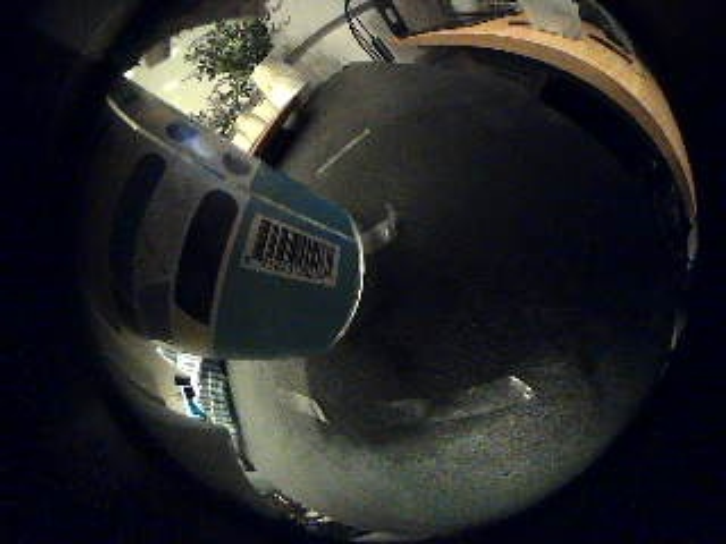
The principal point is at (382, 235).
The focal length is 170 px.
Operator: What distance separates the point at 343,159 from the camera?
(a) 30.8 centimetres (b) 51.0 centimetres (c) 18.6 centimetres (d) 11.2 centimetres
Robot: (d) 11.2 centimetres
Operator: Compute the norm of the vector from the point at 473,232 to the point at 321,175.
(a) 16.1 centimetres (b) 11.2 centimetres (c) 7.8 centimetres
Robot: (b) 11.2 centimetres
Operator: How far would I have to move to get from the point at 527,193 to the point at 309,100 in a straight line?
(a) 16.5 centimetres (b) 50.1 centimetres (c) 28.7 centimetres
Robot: (b) 50.1 centimetres
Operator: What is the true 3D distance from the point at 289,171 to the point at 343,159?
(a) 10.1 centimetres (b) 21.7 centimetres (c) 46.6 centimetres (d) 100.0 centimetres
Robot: (a) 10.1 centimetres
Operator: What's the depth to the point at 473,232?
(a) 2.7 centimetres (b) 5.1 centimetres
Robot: (b) 5.1 centimetres
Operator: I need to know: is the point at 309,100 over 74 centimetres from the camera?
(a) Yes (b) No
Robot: (b) No
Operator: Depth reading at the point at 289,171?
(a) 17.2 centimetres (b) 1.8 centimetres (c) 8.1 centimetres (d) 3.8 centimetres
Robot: (a) 17.2 centimetres
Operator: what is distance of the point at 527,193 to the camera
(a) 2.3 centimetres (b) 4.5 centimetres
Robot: (b) 4.5 centimetres
